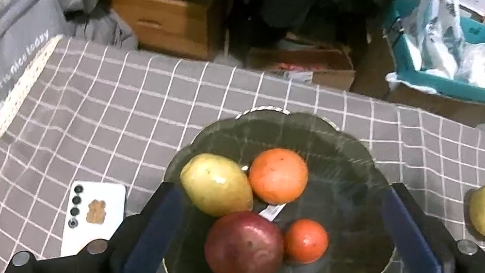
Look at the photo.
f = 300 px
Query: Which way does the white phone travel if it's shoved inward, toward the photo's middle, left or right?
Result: right
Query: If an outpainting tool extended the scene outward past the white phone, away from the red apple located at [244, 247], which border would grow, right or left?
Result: left
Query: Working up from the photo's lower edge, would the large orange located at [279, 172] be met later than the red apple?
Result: yes
